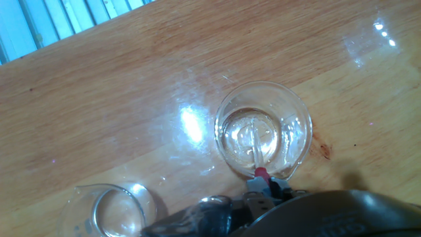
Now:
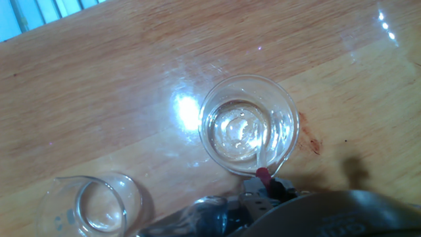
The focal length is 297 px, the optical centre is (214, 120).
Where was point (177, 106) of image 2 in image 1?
[189, 115]
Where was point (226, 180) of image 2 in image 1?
[239, 186]
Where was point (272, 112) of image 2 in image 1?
[281, 118]
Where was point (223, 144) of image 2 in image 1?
[235, 151]
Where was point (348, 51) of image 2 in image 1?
[353, 58]
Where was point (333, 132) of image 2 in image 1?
[342, 137]
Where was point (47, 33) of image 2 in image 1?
[61, 48]
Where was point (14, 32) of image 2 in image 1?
[29, 49]
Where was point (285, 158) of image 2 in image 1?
[299, 163]
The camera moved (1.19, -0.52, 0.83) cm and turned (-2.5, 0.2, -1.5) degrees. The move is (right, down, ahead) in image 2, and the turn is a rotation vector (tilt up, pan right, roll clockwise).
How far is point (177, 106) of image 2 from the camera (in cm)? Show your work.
Match in image 1: (189, 115)
Lens distortion: small
Corrected for the turn = (189, 115) rotated by (2.5, -0.2, 1.5) degrees = (188, 101)
Disparity in x = 188 - 177 = 11 px
Pixels from centre = 188 - 214 = -26 px
Depth = (focal length × move right - pixels from centre × move ahead) / disparity = (297 × 1.19 - (-26) × 0.83) / 11 = (353.43 - (-21.58)) / 11 = 375.01 / 11 = 34.1 cm
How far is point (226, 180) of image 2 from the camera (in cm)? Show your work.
Match in image 1: (239, 186)
Lens distortion: small
Corrected for the turn = (239, 186) rotated by (2.5, -0.2, 1.5) degrees = (236, 173)
Disparity in x = 236 - 226 = 10 px
Pixels from centre = 236 - 214 = 22 px
Depth = (focal length × move right - pixels from centre × move ahead) / disparity = (297 × 1.19 - 22 × 0.83) / 10 = (353.43 - 18.26) / 10 = 335.17 / 10 = 33.5 cm
